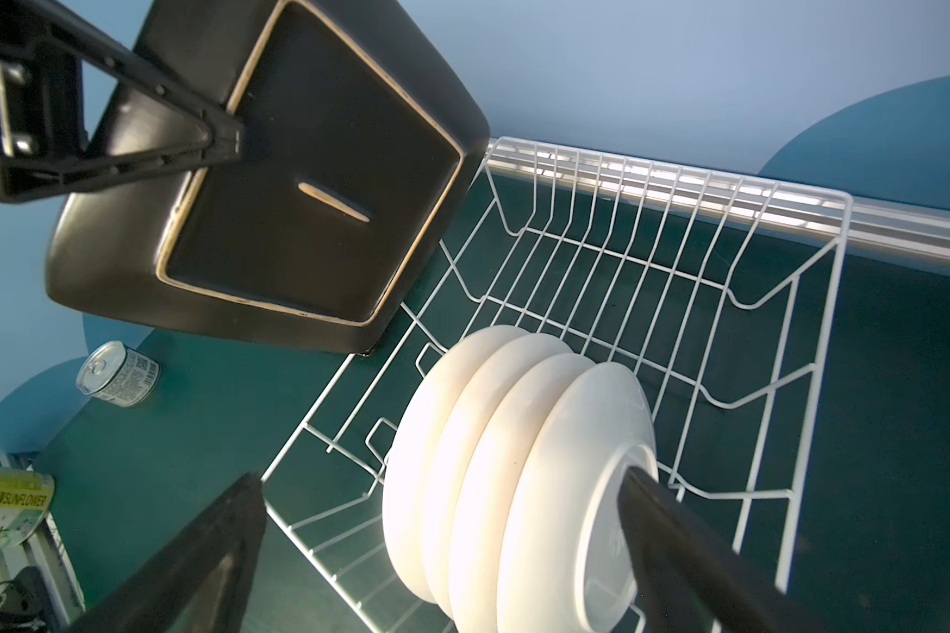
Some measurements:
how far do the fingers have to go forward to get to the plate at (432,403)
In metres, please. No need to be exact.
0.11 m
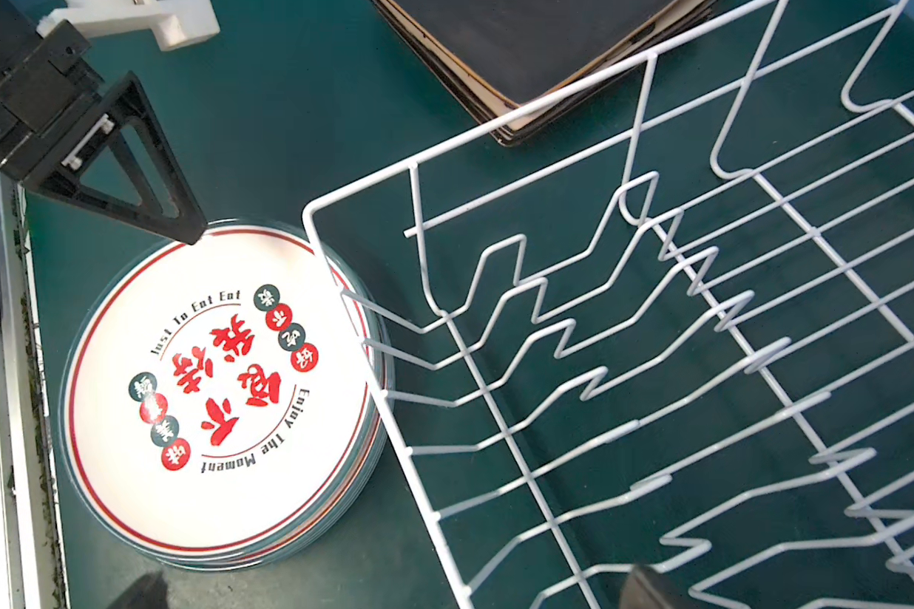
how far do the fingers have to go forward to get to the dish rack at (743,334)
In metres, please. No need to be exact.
0.20 m
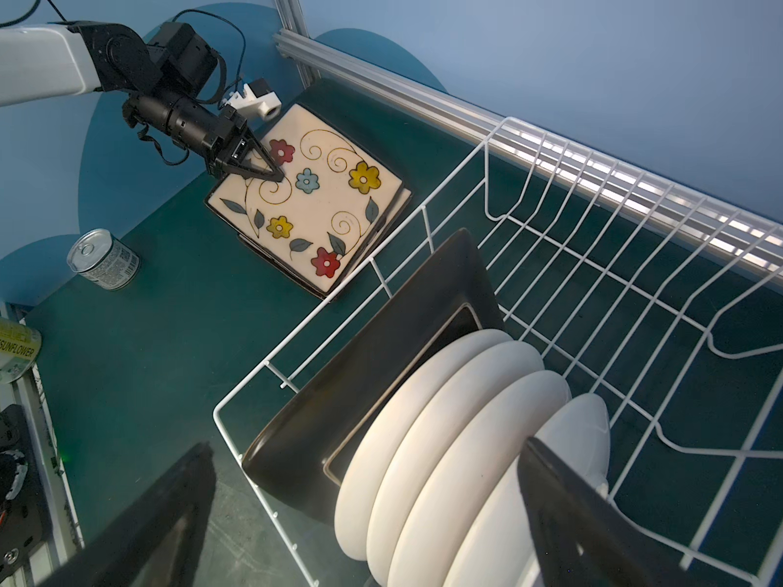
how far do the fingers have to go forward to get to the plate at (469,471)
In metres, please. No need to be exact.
0.05 m
